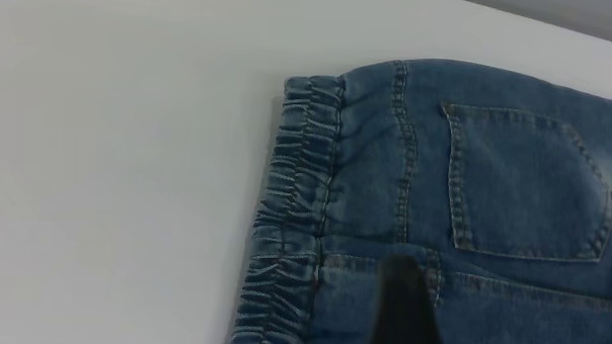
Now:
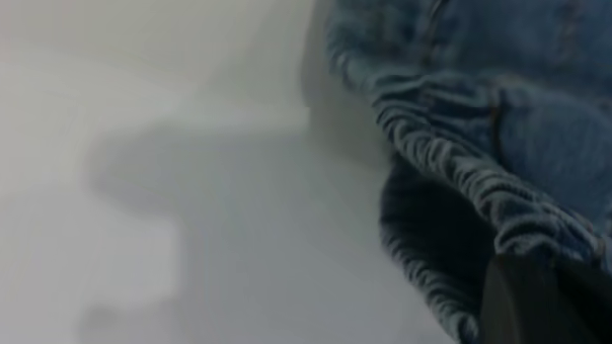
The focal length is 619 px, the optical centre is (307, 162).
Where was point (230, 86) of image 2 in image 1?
[208, 223]
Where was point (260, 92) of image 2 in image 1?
[226, 227]
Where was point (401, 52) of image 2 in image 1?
[311, 203]
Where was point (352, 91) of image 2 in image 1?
[282, 226]
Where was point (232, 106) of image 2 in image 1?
[208, 235]
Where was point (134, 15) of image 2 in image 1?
[152, 181]
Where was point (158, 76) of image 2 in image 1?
[164, 216]
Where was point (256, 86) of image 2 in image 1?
[224, 224]
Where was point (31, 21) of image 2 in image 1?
[90, 182]
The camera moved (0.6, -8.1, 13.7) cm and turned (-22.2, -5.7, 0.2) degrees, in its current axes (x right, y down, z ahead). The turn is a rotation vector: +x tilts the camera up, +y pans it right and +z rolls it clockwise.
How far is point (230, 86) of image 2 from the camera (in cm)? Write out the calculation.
In image 1: (208, 223)
Lens distortion: small
With the camera's turn undone = (208, 223) rotated by (22.2, 5.7, -0.2) degrees = (268, -21)
Parallax in y = -21 − 86 = -107 px
Pixels from centre = -21 − 162 = -183 px
Depth = (focal length × move down − pixels from centre × move ahead) / parallax = (619 × (-8.1) − (-183) × 13.7) / (-107) = (-5013.9 − (-2507.1)) / (-107) = -2506.8 / (-107) = 23.4 cm
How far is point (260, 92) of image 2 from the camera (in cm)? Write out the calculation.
In image 1: (226, 227)
Lens distortion: small
With the camera's turn undone = (226, 227) rotated by (22.2, 5.7, -0.2) degrees = (287, -17)
Parallax in y = -17 − 92 = -109 px
Pixels from centre = -17 − 162 = -179 px
Depth = (focal length × move down − pixels from centre × move ahead) / parallax = (619 × (-8.1) − (-179) × 13.7) / (-109) = (-5013.9 − (-2452.3)) / (-109) = -2561.6 / (-109) = 23.5 cm
